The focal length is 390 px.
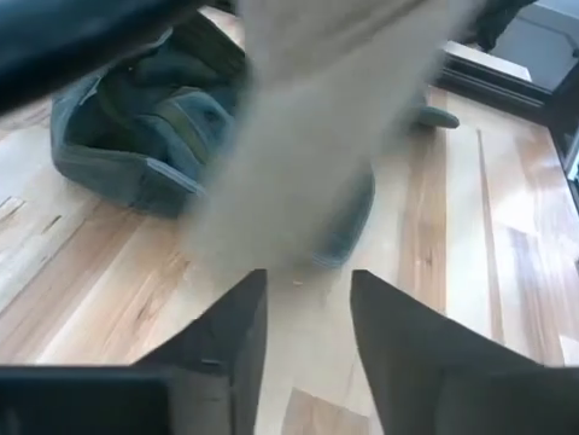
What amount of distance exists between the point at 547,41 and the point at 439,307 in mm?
4163

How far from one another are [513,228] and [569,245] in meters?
0.056

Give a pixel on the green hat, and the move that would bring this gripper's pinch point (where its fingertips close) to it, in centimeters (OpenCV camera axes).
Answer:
[148,121], offset (-11.0, -9.0, 17.3)

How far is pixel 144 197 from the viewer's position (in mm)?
250

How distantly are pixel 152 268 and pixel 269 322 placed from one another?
8.2 centimetres

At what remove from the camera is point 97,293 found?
22.8 centimetres

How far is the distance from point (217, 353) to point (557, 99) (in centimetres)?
59.7

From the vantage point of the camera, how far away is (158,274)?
0.806 ft

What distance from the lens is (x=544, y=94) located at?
53.2 cm

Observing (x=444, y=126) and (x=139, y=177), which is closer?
(x=139, y=177)

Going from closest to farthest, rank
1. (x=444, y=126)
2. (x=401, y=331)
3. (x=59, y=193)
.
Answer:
1. (x=401, y=331)
2. (x=59, y=193)
3. (x=444, y=126)

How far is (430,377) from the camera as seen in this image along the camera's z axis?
0.212 feet

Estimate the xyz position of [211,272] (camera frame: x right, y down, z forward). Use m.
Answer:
(-0.051, 0.036, 0.256)

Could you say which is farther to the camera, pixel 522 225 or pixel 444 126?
pixel 444 126

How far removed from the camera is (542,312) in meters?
0.303

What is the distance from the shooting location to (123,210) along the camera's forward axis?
10.68 inches

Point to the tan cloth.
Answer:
[309,144]

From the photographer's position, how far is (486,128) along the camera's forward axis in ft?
1.587

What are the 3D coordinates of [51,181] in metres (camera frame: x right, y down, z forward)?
(-0.171, -0.026, 0.273)
